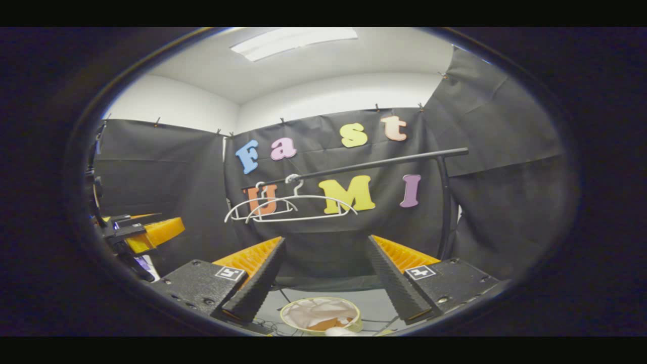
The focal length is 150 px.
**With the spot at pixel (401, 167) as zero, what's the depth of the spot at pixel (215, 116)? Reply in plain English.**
Seen from the camera, the spot at pixel (215, 116) lies further off than the spot at pixel (401, 167) by about 17 centimeters.

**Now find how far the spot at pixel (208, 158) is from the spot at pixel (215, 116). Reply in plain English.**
The actual distance between the spot at pixel (215, 116) and the spot at pixel (208, 158) is close to 74 centimeters.

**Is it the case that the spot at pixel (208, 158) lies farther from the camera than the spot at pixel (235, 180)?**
No.

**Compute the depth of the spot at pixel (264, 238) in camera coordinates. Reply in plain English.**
The depth of the spot at pixel (264, 238) is 113 centimeters.

